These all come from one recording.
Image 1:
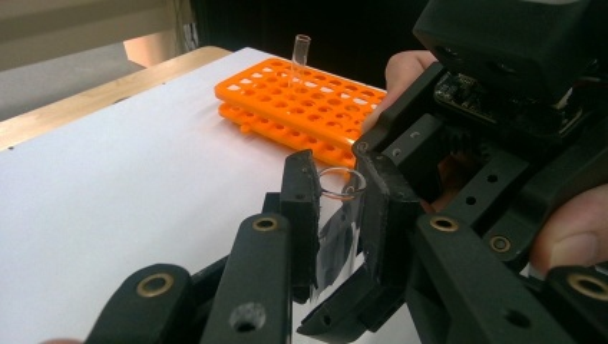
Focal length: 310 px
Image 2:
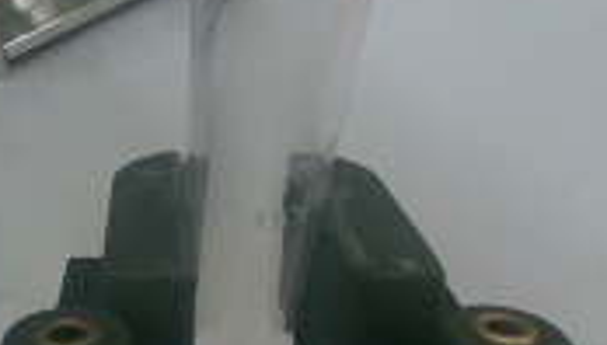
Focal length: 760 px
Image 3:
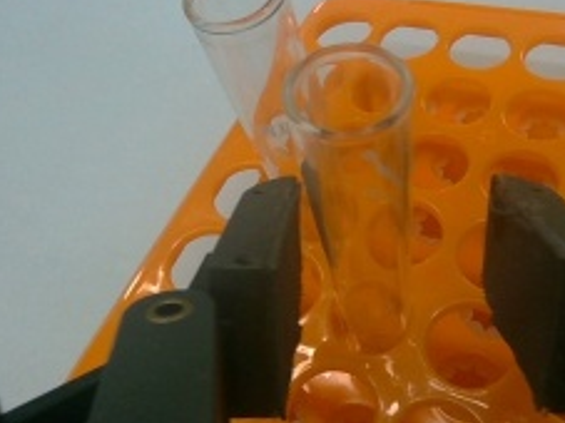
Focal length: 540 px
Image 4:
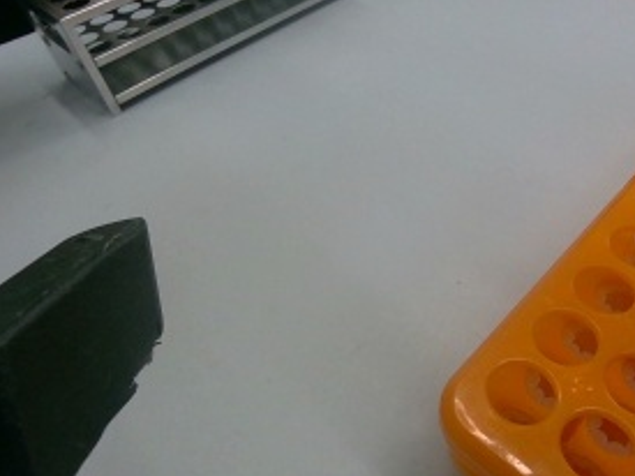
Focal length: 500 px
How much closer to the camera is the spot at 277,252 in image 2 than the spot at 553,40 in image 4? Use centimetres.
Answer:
26.2 cm
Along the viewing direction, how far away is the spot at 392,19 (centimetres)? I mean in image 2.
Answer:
Approximately 32.0 cm
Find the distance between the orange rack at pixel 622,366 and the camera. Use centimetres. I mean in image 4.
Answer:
Approximately 13.2 cm
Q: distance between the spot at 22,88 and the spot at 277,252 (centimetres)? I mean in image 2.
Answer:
Approximately 23.2 cm
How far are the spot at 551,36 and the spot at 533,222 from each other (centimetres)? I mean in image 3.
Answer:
Approximately 10.2 cm
